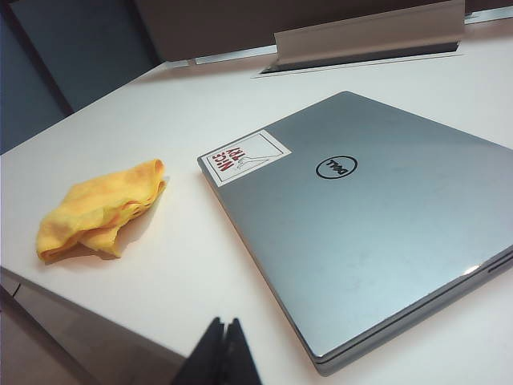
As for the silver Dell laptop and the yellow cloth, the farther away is the yellow cloth.
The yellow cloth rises 41 millimeters from the table.
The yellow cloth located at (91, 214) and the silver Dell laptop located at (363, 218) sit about 280 millimeters from each other.
